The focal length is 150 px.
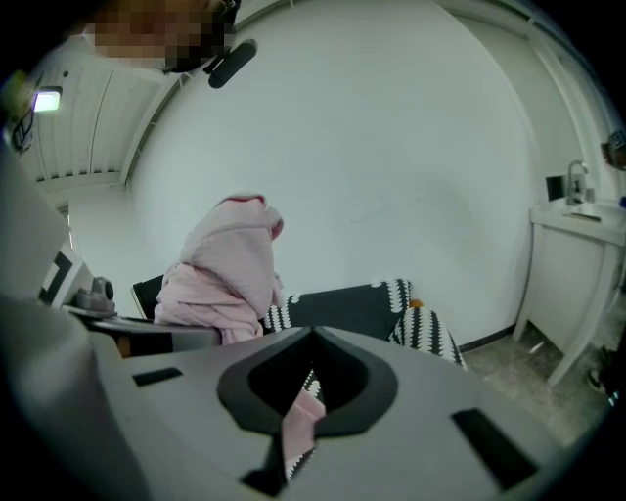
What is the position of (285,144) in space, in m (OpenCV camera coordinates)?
(-0.125, -0.470, 0.565)

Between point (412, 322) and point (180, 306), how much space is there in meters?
0.605

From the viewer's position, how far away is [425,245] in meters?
0.506

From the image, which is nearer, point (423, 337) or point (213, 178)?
point (423, 337)

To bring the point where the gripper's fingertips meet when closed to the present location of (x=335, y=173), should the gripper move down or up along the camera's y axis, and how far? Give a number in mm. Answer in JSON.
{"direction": "up", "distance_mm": 359}

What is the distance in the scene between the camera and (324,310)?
25.04 inches

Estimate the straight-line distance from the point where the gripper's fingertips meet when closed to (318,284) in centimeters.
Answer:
58.3

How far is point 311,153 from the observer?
0.548 metres

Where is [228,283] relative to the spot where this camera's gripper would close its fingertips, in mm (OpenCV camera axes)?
(-67, -25, 10)

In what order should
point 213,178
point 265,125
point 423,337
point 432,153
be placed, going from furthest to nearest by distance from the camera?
point 213,178
point 265,125
point 432,153
point 423,337

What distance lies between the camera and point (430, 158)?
16.56 inches

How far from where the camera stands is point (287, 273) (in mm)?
719

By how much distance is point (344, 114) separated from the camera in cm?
46.6

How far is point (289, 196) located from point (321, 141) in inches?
10.60

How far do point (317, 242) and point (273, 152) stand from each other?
0.461 meters

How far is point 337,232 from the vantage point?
0.600 meters

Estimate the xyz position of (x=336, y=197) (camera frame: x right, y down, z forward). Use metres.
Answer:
(0.094, -0.214, 0.567)

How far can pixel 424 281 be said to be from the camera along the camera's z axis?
1.743 ft

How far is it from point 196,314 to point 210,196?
91.1 centimetres

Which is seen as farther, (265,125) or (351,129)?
(265,125)

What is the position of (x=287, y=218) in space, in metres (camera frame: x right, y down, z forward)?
(-0.119, -0.143, 0.651)

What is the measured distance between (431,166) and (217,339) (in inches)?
29.37

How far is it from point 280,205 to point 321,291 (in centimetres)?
43.9

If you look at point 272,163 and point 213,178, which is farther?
point 213,178

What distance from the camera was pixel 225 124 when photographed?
2.022 ft

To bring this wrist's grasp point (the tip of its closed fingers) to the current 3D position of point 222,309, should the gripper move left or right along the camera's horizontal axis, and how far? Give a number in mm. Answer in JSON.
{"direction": "left", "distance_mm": 74}

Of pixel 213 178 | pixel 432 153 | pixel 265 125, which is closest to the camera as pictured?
pixel 432 153
